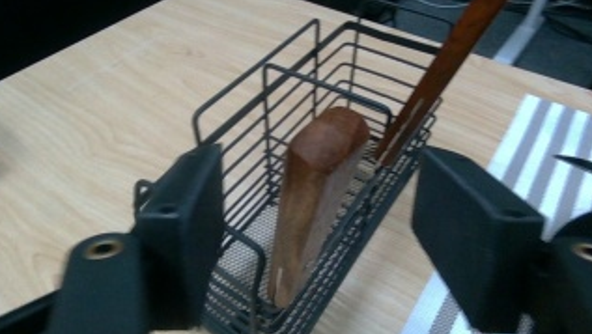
Q: I'd like to know which is nearer the camera: the striped placemat @ [540, 148] or the longer handle @ [465, 32].
A: longer handle
Q: Find the distance between point [409, 234] and the camera. [inches] A rough figure will do. Number only.
A: 13
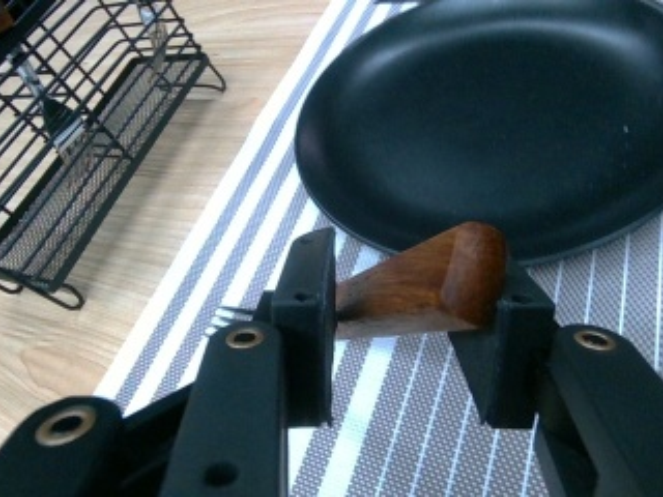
Q: I'd like to know which is nearer the camera: point [396, 454] or the plate @ [510, 114].
A: point [396, 454]
Q: Find the distance between point [454, 119] and the camera. [inches] A rough figure will do. Number only.
A: 10
